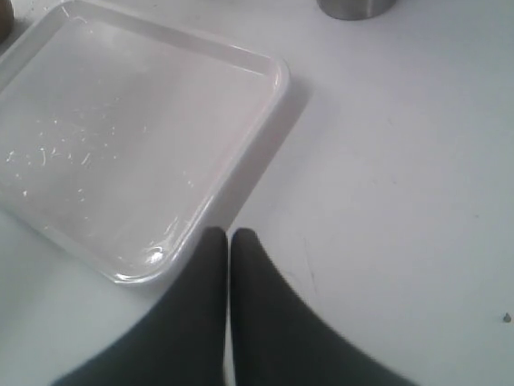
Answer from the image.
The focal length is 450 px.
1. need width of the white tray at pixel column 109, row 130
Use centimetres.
Roughly 18.1 centimetres
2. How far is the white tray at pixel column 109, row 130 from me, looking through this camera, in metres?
Roughly 0.326 metres
